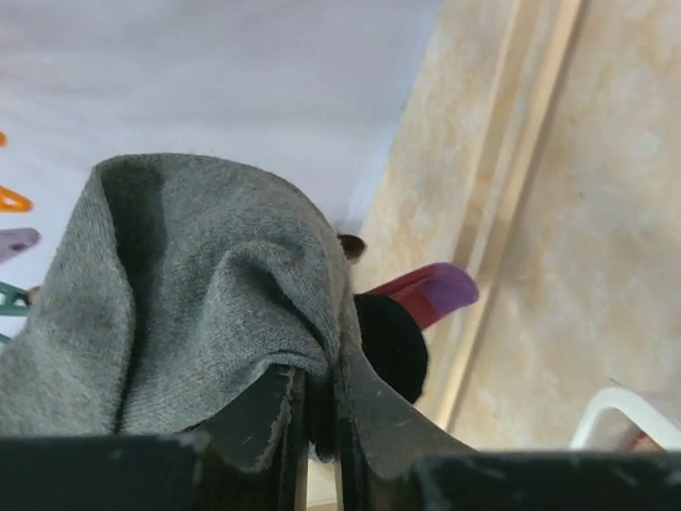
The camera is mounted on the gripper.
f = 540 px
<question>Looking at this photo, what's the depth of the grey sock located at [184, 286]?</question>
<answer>Approximately 131 mm</answer>
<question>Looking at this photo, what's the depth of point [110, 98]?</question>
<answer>Approximately 525 mm</answer>
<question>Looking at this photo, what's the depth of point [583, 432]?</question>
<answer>Approximately 223 mm</answer>
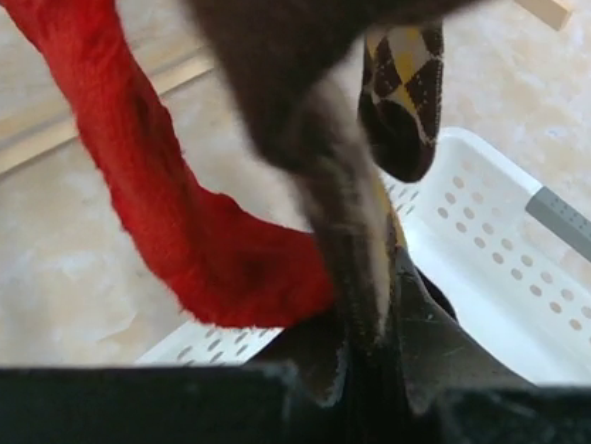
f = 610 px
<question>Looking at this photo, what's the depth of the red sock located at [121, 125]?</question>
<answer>Approximately 104 mm</answer>
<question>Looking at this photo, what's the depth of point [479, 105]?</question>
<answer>Approximately 464 mm</answer>
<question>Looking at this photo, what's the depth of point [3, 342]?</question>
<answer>Approximately 349 mm</answer>
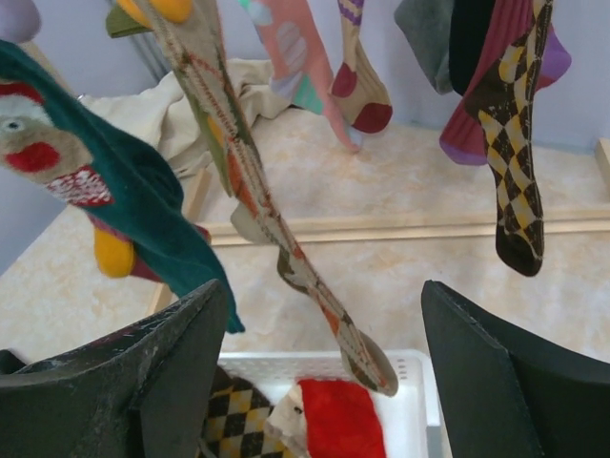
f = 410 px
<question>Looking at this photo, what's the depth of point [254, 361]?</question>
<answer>Approximately 411 mm</answer>
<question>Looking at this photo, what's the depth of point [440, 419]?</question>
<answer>Approximately 334 mm</answer>
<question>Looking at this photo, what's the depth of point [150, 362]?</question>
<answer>Approximately 88 mm</answer>
